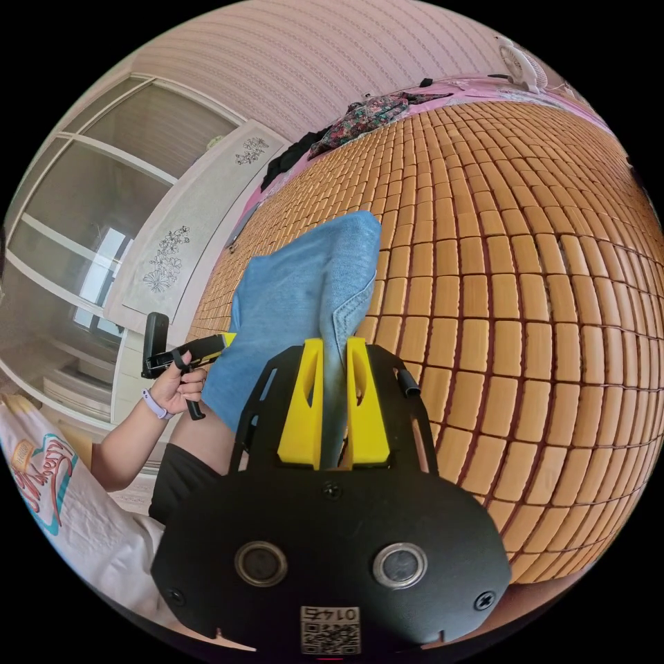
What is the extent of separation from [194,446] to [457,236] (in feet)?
1.868

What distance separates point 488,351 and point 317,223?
13.14 inches

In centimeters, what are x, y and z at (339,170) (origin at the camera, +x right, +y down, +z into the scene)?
(1.5, -40.6, 36.6)

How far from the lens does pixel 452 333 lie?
0.121 meters

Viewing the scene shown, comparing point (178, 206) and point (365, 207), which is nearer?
point (365, 207)

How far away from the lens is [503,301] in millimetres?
102

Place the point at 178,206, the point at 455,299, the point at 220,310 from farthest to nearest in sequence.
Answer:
the point at 178,206, the point at 220,310, the point at 455,299

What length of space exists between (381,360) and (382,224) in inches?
7.53

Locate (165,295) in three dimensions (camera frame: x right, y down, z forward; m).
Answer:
(-0.927, -0.239, 0.825)

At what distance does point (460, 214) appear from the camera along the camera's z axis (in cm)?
14.2

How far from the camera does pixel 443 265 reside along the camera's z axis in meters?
0.141

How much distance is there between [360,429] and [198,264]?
1.260m

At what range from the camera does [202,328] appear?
62.8 centimetres

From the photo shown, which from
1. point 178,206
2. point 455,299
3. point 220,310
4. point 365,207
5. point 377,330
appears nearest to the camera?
point 455,299

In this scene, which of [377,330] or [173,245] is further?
[173,245]

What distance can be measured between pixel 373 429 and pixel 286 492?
0.121ft

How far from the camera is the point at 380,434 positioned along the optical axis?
0.064m

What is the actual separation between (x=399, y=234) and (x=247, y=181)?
1.474 m

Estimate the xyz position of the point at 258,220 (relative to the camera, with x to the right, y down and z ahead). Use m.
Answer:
(-0.303, -0.476, 0.670)

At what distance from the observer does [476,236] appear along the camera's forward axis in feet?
0.416

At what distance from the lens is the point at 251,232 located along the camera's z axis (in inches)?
26.03

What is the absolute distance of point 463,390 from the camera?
0.345 ft

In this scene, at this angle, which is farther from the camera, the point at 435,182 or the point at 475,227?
the point at 435,182
